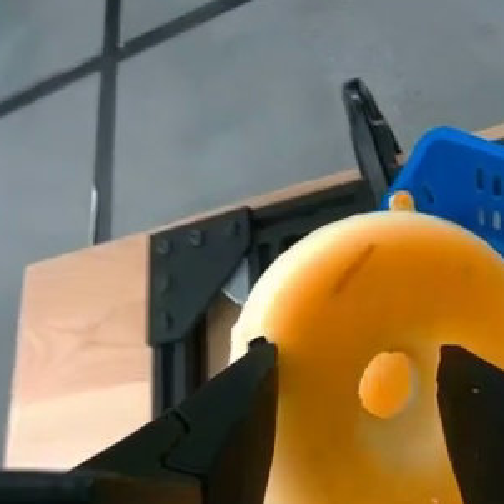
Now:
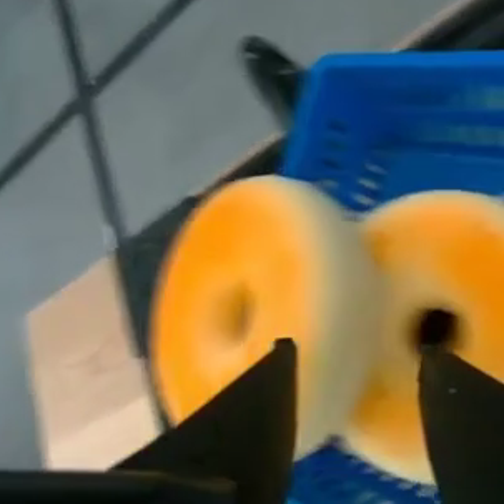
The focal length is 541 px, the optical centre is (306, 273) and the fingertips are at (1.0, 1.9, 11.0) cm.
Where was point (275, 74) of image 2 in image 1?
[371, 123]
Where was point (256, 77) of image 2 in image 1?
[351, 119]
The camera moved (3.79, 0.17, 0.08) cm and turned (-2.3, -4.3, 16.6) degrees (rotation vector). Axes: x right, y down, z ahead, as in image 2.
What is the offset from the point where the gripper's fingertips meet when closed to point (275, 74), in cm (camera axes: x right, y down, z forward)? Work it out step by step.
Match in image 1: (371, 123)
Lens distortion: small
Corrected for the turn = (371, 123) rotated by (2.3, 4.3, -16.6) degrees = (363, 80)
Shift in x = 363 - 275 = 88 px
Pixels from centre = 363 - 306 = 57 px
Depth = (focal length * move right - pixels from centre * move ahead) / shift = (541 * 3.79 - 57 * 0.08) / 88 = (2050.39 - 4.56) / 88 = 2045.83 / 88 = 23.2 cm
Right of the camera = (x - centre x) * depth / focal length = (275 - 306) * 23.2 / 541 = -1.3 cm
Down from the camera = (y - centre y) * depth / focal length = (74 - 273) * 23.2 / 541 = -8.5 cm
Offset = (right, down, depth) - fingertips = (-1.3, -8.5, 23.2) - (1.0, 1.9, 11.0) = (-2.3, -10.4, 12.2) cm
Is that point where the fingertips would close? no
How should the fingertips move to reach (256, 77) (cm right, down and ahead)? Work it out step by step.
Match in image 1: (351, 119)
Lens distortion: small
Corrected for the turn = (351, 119) rotated by (2.3, 4.3, -16.6) degrees = (342, 82)
Shift in x = 342 - 256 = 86 px
Pixels from centre = 342 - 306 = 36 px
Depth = (focal length * move right - pixels from centre * move ahead) / shift = (541 * 3.79 - 36 * 0.08) / 86 = (2050.39 - 2.88) / 86 = 2047.51 / 86 = 23.8 cm
Right of the camera = (x - centre x) * depth / focal length = (256 - 306) * 23.8 / 541 = -2.2 cm
Down from the camera = (y - centre y) * depth / focal length = (77 - 273) * 23.8 / 541 = -8.6 cm
Offset = (right, down, depth) - fingertips = (-2.2, -8.6, 23.8) - (1.0, 1.9, 11.0) = (-3.2, -10.5, 12.8) cm
Is that point where the fingertips would close? no
